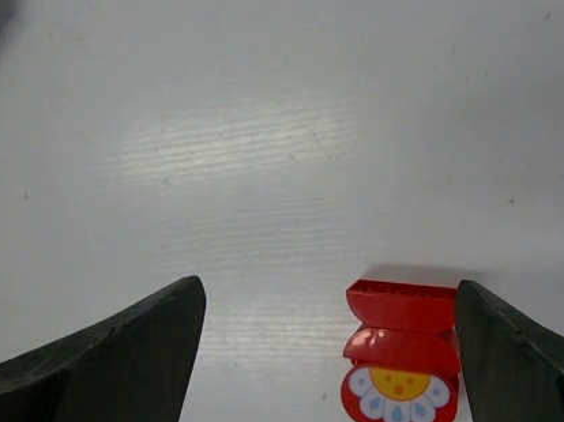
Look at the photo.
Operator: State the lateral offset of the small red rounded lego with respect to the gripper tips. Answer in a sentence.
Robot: The TCP must translate sideways to align with the small red rounded lego, by 1.3 in to the right.
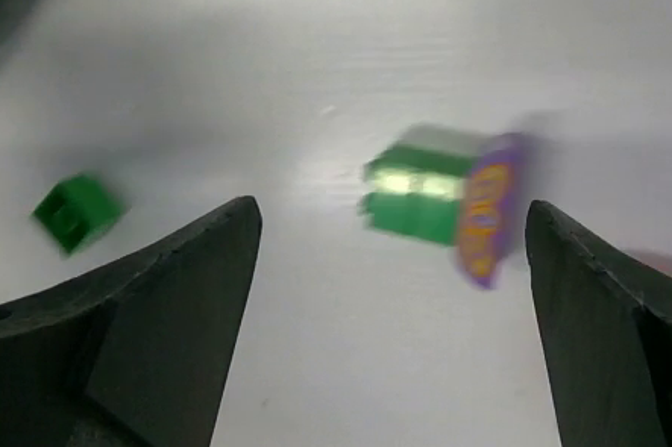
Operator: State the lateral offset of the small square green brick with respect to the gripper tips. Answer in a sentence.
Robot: The TCP must translate sideways to align with the small square green brick, by 6.8 in to the left.
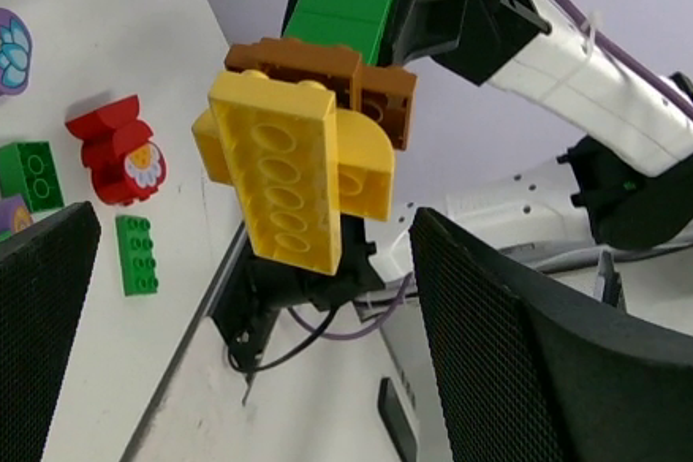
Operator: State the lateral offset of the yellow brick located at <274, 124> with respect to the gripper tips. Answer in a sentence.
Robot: The TCP must translate sideways to align with the yellow brick located at <274, 124>, by 0.2 in to the right.
